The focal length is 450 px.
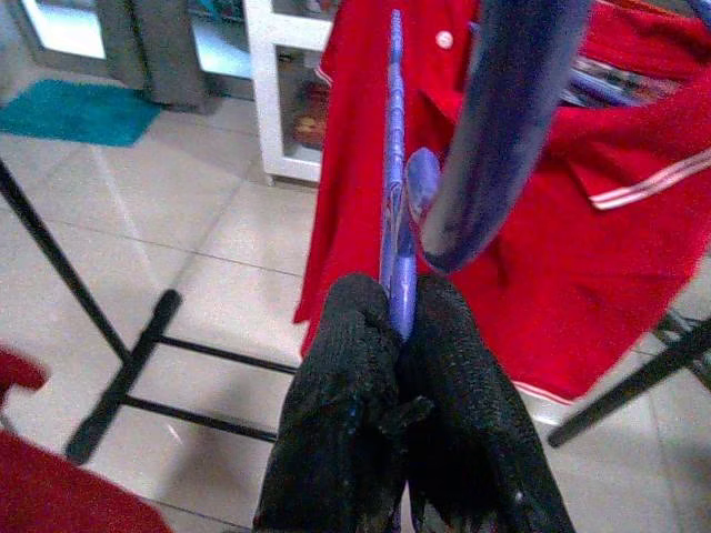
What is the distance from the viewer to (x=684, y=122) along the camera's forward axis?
21.0 cm

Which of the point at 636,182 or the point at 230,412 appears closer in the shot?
the point at 636,182

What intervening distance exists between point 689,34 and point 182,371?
0.927 m

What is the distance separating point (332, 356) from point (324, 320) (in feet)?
0.039

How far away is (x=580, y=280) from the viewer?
0.303 m

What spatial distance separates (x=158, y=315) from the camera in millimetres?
979

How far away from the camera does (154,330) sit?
3.140 feet

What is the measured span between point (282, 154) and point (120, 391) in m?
0.695

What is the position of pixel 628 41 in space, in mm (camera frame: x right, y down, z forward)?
(148, -121, 244)

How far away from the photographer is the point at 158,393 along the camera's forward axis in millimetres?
882

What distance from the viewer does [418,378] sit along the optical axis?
6.6 cm

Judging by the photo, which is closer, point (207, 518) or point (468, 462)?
point (468, 462)

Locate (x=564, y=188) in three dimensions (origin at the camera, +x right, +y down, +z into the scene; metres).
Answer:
(0.130, -0.047, 0.281)

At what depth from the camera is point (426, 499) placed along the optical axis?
0.200 feet

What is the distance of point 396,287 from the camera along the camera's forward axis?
78mm

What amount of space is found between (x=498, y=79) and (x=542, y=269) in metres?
0.300

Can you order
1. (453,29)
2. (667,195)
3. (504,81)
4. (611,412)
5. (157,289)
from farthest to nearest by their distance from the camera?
(157,289) → (611,412) → (453,29) → (667,195) → (504,81)

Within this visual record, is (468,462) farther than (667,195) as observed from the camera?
No

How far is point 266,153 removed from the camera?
4.021 feet

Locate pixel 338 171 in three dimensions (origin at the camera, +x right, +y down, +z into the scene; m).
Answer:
(-0.020, -0.099, 0.486)

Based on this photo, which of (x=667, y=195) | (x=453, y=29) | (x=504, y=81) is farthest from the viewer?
(x=453, y=29)

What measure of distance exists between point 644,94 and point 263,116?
1.014 meters
